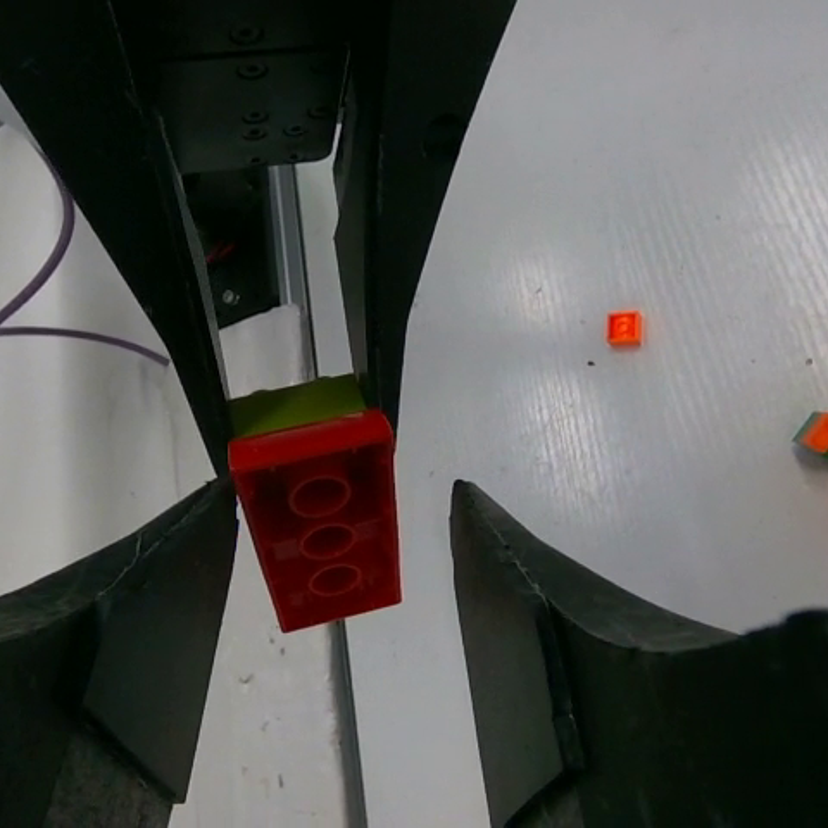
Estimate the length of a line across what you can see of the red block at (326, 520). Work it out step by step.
True span ≈ 3.1 cm
Endpoints: (252, 537), (395, 506)
Span in the image = sqrt((395 - 252)^2 + (537 - 506)^2) = 146 px
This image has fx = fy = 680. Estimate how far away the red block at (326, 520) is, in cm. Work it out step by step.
Depth = focal length * true span / span in the image = 680 * 3.1 / 146 = 14.4 cm
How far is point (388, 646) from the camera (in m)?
0.409
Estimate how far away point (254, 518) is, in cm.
13.8
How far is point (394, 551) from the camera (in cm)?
15.8
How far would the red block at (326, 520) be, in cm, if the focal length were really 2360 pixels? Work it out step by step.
Depth = focal length * true span / span in the image = 2360 * 3.1 / 146 = 50.1 cm
